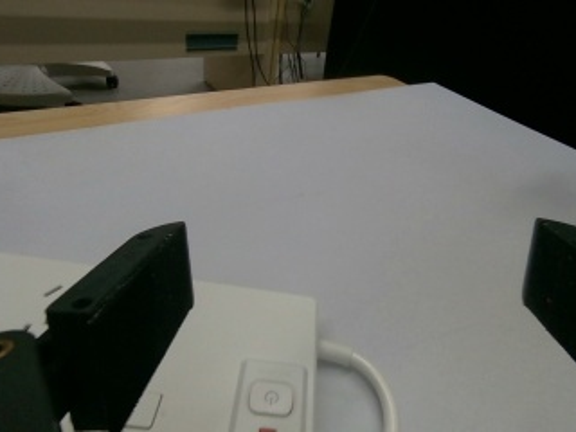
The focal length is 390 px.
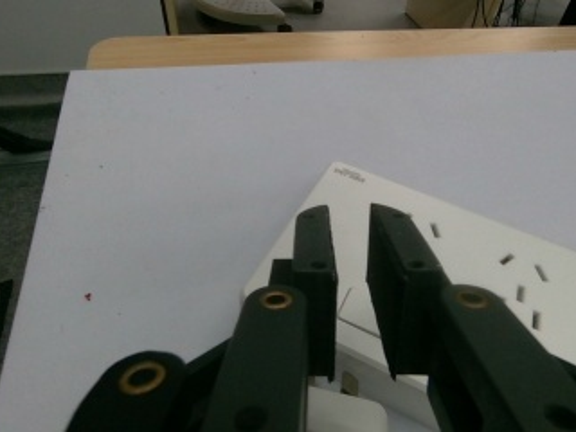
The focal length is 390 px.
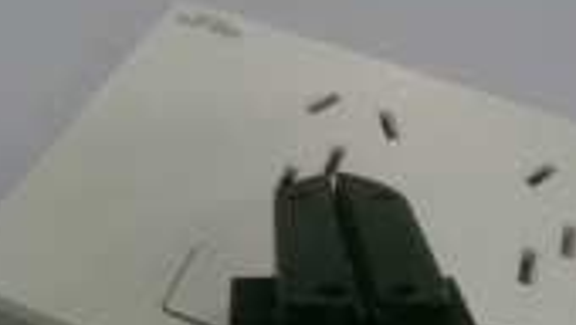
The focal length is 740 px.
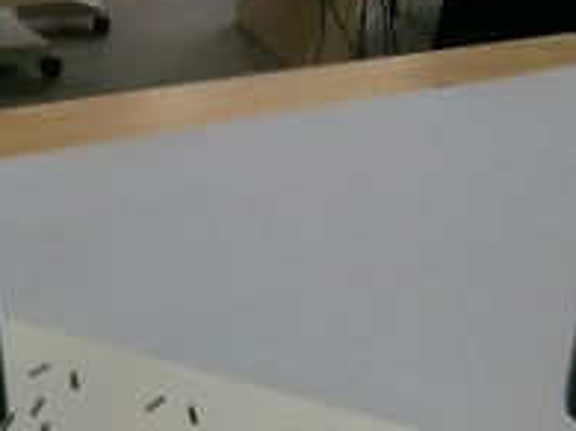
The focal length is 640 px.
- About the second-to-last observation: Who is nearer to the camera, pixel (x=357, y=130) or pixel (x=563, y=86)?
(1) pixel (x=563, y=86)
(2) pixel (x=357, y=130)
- (2) pixel (x=357, y=130)
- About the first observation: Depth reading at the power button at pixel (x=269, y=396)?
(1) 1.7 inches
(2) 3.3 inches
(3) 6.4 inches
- (3) 6.4 inches
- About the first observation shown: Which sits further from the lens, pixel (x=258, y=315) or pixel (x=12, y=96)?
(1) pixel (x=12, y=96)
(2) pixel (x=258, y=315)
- (1) pixel (x=12, y=96)
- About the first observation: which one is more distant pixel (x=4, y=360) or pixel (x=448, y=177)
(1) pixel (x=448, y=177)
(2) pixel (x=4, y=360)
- (1) pixel (x=448, y=177)
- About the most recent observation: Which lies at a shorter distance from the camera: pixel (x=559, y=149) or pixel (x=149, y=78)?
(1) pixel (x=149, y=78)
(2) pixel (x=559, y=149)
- (2) pixel (x=559, y=149)
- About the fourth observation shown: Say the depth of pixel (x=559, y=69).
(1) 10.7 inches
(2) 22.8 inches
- (2) 22.8 inches
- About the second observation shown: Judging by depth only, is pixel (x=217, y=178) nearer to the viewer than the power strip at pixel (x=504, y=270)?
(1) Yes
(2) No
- (2) No
